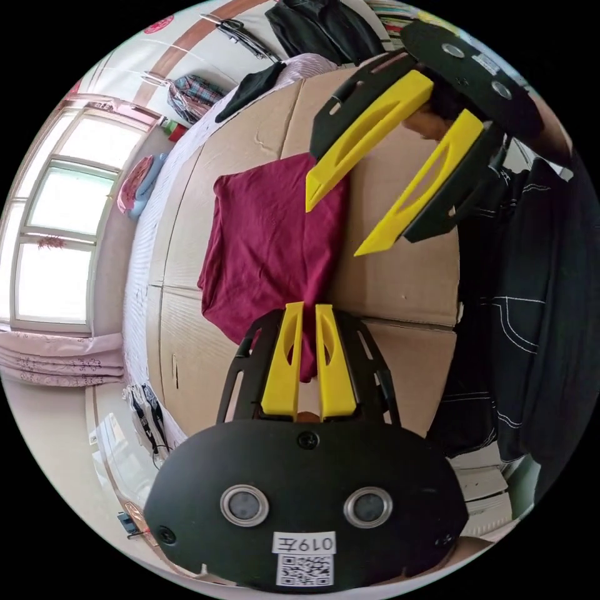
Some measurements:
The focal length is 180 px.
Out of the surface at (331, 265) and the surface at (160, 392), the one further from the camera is the surface at (160, 392).
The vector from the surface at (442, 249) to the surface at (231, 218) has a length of 338 millimetres.
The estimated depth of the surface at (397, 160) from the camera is 179 millimetres.
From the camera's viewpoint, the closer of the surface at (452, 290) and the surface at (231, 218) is the surface at (452, 290).
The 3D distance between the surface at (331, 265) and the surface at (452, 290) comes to 146 millimetres.
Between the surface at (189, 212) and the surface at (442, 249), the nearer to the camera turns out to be the surface at (442, 249).
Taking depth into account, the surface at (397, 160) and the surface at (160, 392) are 1134 millimetres apart.
